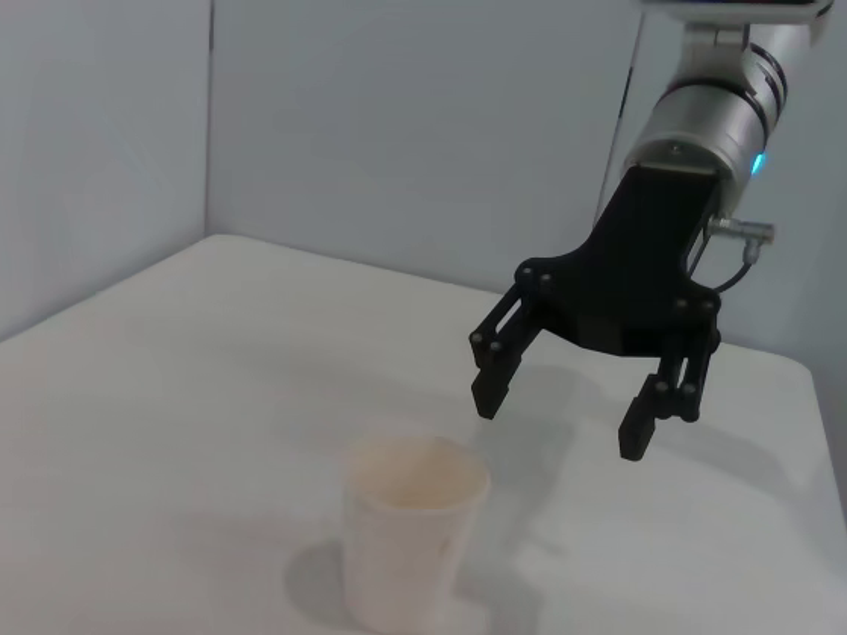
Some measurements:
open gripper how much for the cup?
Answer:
2.3 inches
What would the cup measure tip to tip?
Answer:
3.9 inches
